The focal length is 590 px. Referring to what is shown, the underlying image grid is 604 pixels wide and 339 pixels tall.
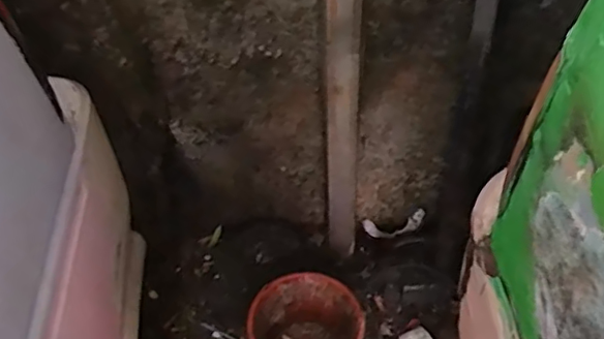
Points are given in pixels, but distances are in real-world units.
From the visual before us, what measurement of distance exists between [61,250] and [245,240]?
2.770 ft

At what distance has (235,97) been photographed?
137.9cm

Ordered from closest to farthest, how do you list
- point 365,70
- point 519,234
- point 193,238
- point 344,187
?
1. point 519,234
2. point 365,70
3. point 344,187
4. point 193,238

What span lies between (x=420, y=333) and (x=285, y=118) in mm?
695

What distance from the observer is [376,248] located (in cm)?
175.9

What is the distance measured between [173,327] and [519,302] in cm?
113.2

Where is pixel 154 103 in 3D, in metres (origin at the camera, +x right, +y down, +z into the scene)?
(-0.333, -0.148, 1.366)

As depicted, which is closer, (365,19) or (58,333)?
(58,333)

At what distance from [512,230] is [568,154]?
0.640 ft

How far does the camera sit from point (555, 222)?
56.0cm

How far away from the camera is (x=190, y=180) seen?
1557 mm

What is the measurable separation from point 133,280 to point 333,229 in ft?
1.923

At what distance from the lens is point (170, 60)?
1.291 meters

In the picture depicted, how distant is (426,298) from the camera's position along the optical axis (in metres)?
1.609

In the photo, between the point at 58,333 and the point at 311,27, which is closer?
the point at 58,333

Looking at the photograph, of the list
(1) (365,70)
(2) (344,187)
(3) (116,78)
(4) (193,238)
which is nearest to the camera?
(3) (116,78)

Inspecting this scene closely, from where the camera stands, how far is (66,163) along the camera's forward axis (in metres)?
0.894

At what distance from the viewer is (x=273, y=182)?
159.6 centimetres

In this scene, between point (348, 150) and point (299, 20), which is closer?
point (299, 20)

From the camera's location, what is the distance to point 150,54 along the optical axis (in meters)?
1.279

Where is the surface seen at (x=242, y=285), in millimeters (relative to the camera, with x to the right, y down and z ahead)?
(-162, 319, 1621)

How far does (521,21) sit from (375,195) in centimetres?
62.0

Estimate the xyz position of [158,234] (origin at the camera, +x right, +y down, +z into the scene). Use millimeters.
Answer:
(-380, 172, 1588)
